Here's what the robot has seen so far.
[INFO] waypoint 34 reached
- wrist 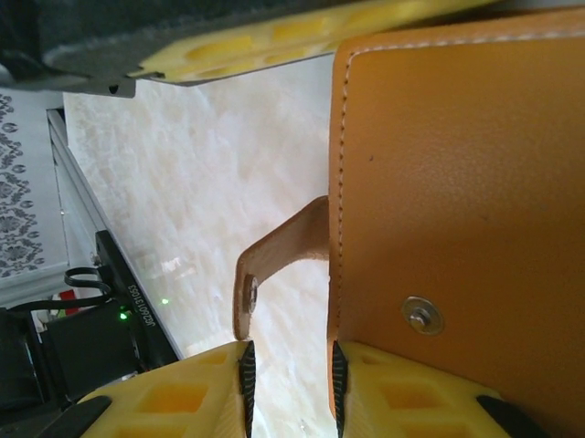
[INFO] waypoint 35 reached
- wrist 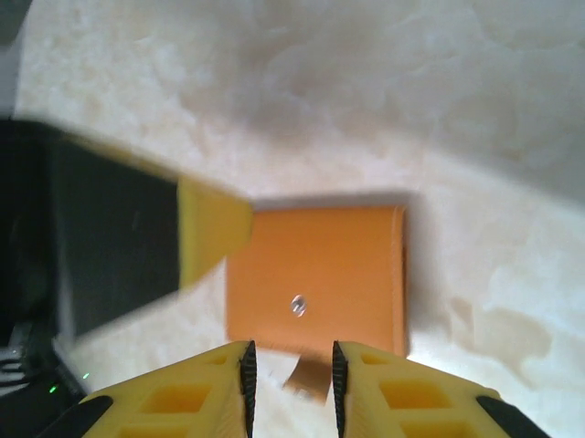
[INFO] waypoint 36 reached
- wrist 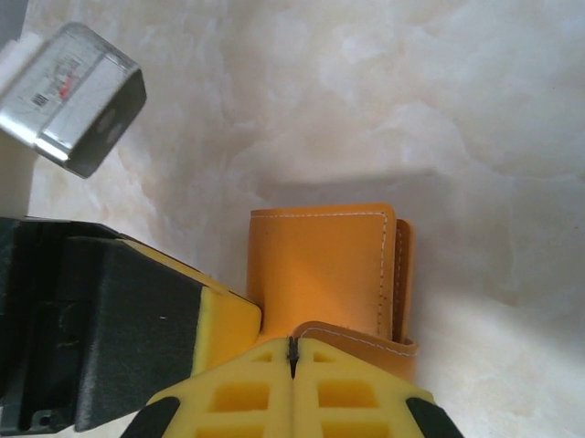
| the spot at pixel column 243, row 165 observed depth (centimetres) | 19 |
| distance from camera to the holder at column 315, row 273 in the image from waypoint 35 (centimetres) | 18 |
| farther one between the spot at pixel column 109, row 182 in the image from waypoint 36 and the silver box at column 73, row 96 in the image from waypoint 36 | spot at pixel column 109, row 182 in the image from waypoint 36 |
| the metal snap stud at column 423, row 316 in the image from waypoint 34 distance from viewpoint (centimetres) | 7 |
